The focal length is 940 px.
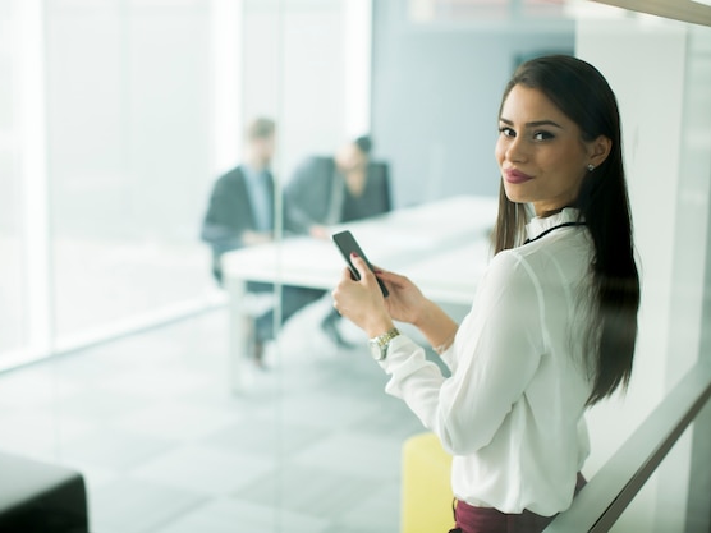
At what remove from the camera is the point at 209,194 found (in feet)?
14.2

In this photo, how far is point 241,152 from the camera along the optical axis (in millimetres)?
4017

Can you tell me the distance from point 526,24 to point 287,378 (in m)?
1.73

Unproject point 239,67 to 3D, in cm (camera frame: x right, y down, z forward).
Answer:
(-52, -90, 425)

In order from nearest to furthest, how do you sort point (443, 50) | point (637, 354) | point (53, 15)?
point (637, 354)
point (443, 50)
point (53, 15)

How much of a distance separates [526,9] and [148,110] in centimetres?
196

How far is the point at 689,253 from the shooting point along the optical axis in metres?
2.25

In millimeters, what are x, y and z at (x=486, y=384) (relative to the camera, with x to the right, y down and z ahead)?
(176, 158, 1271)

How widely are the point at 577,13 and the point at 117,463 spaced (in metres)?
2.75

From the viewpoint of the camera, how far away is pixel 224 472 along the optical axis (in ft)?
12.2

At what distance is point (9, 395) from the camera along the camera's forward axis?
3.68 m

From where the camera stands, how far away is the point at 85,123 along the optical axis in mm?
3902

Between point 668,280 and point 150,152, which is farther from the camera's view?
point 150,152

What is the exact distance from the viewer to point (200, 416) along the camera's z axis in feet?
13.3

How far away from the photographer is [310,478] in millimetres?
3683

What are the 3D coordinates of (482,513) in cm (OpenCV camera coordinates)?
(19, 37, 143)

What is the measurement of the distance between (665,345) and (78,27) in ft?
9.13

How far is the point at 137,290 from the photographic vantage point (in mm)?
4388

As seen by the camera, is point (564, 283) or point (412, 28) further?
point (412, 28)

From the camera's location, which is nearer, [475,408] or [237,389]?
[475,408]

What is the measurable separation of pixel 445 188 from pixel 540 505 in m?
1.90

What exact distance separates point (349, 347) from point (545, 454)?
1.98 metres

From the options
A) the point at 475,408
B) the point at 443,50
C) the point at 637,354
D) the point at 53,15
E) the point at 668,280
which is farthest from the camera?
the point at 53,15
